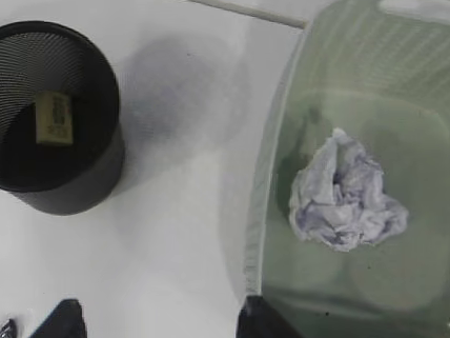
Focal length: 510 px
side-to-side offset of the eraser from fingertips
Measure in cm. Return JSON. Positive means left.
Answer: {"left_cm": 6.2}
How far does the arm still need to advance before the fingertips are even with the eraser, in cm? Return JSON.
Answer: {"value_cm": 22.0}
